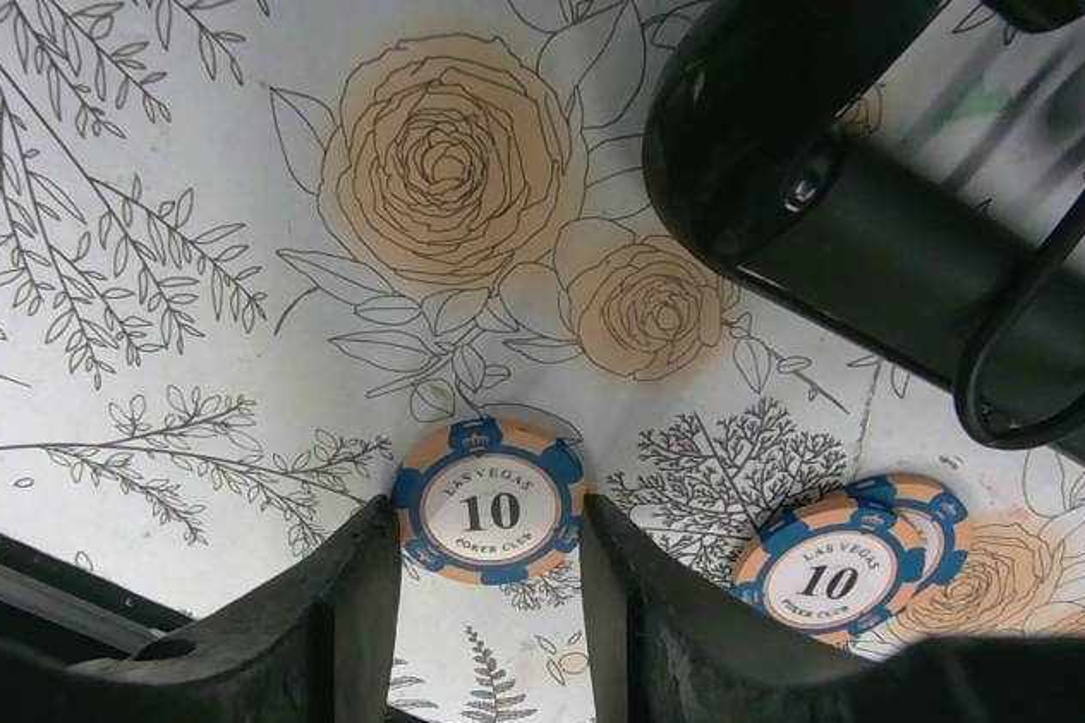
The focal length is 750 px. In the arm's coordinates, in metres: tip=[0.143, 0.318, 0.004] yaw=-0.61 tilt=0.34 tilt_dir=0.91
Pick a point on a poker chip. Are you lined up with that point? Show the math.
Poker chip: at (490, 488)
Going straight down, the gripper lands at: (490, 511)
Gap right in the picture ≈ 0.000 m
Gap up in the picture ≈ 0.006 m
Picture right, in the arm's axes = (cos(yaw), sin(yaw)) = (cos(-0.61), sin(-0.61)) = (0.820, -0.573)
Picture up, in the arm's axes = (-sin(yaw), cos(yaw)) = (0.573, 0.820)
Move = gap right × picture right + gap up × picture up = 0.000 × (0.820, -0.573) + 0.006 × (0.573, 0.820) = (0.003, 0.005) m
Target = tip + move = (0.143, 0.318) + (0.003, 0.005) = (0.146, 0.323) m
Distance to move = √(0.003² + 0.005²) = 0.006 m
Lined up (within 0.02 m)? 0.006 < 0.02, so yes
